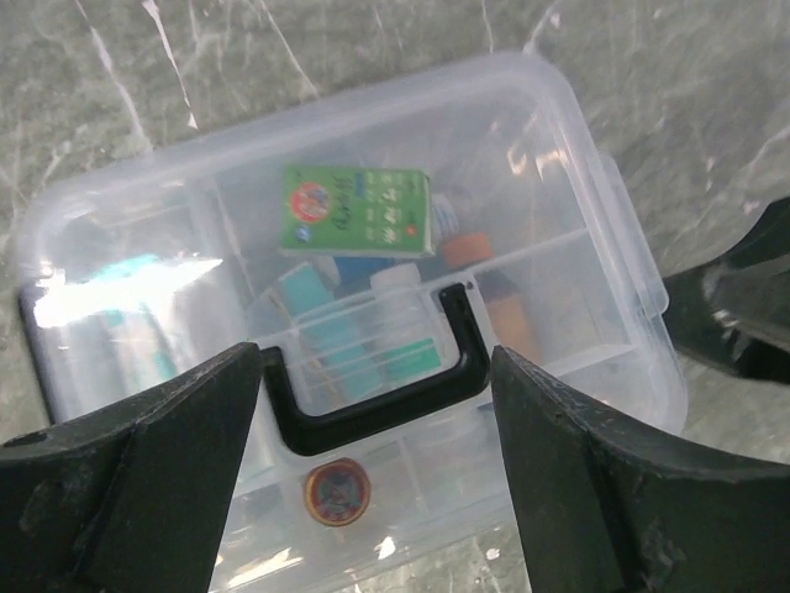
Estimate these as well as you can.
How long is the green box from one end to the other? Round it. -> around 2 inches
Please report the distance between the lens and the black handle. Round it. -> around 7 inches
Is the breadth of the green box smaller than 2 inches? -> yes
